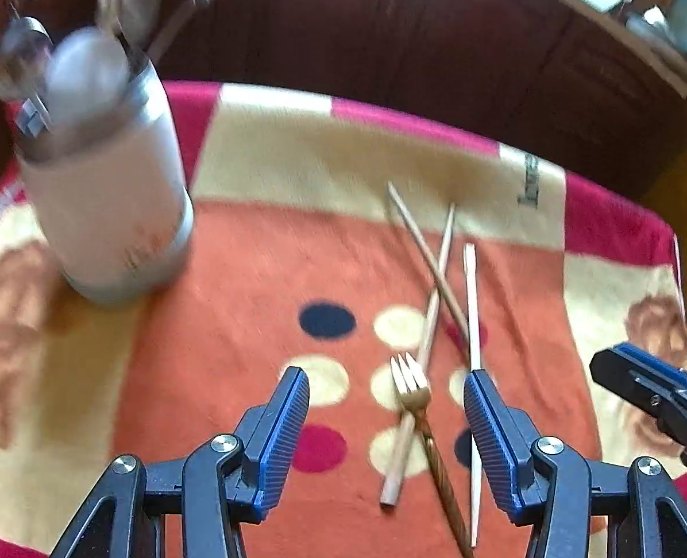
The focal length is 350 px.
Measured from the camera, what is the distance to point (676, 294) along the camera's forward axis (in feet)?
0.975

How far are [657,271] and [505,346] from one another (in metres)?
0.283

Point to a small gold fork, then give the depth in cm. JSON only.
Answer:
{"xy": [424, 429], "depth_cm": 19.4}

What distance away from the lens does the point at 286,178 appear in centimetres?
27.0

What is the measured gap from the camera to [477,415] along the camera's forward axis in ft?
0.306

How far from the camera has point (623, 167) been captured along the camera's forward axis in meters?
0.898

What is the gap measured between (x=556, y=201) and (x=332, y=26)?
2.433 feet

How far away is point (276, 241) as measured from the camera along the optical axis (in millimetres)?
254

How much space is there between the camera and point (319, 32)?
73.9 cm

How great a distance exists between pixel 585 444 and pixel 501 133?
0.954m

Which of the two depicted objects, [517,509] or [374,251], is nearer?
[517,509]

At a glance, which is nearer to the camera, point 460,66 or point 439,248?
point 439,248

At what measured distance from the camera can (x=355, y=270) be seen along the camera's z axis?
0.254 meters

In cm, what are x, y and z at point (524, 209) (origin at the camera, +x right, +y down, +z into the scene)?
(16.8, -6.7, 29.8)

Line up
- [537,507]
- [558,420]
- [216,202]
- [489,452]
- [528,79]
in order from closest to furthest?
[537,507] → [489,452] → [558,420] → [216,202] → [528,79]

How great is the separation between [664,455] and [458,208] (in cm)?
32.0

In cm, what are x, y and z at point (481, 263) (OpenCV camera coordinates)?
(11.4, -1.4, 27.7)

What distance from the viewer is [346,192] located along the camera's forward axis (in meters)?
0.277
